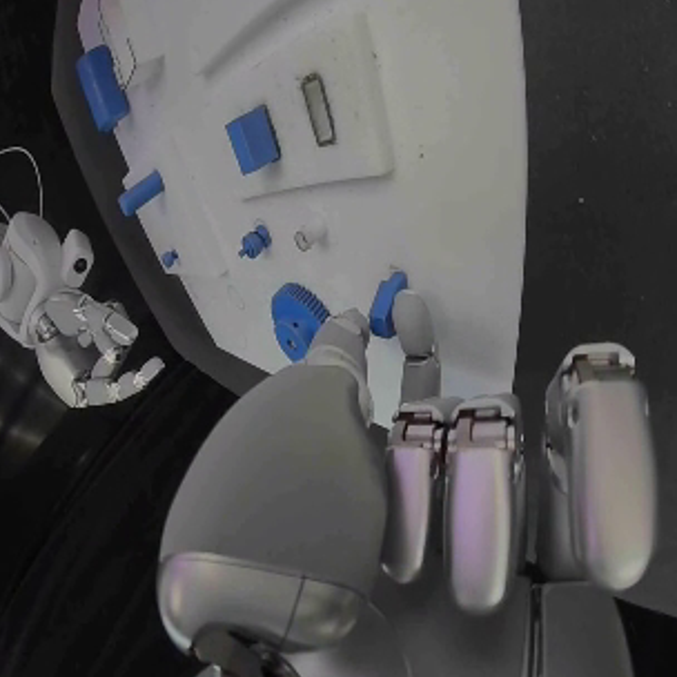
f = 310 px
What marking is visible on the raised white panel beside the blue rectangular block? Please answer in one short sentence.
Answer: The panel bears a narrow rectangular slot with a dark outline.
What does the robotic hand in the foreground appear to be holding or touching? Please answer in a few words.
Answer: A small blue block-like piece
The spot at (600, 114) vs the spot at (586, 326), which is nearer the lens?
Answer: The spot at (600, 114).
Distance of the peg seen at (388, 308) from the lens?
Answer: 13.1 centimetres.
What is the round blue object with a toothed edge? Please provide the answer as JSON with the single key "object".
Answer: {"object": "gear"}
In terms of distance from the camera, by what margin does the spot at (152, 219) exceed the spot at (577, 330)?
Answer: 17.5 centimetres.
